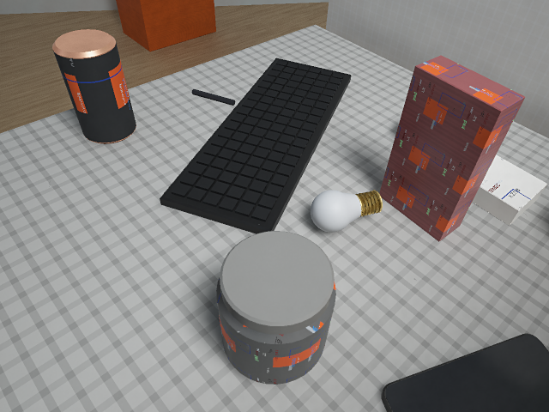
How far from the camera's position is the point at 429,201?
438mm

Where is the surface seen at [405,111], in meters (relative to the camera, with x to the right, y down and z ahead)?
(0.129, -0.094, 0.413)

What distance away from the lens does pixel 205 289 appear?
40.5 centimetres

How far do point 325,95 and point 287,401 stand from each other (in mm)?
435

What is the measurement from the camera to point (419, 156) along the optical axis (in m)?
0.423

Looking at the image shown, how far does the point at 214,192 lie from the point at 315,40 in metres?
0.449

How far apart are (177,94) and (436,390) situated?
51.7cm

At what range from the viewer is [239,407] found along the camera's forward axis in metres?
0.332

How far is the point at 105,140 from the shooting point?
54.5cm

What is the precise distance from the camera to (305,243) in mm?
325

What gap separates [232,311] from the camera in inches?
11.47

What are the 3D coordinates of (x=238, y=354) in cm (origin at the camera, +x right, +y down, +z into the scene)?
(-2.6, 11.1, 32.0)

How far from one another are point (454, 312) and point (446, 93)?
7.97 inches

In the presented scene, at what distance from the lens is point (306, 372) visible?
0.344m

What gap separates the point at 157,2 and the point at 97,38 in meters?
1.945

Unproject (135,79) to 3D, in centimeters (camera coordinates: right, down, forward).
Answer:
(-68.3, -62.2, 212.6)

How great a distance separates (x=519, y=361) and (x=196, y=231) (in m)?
0.327

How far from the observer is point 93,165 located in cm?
52.5
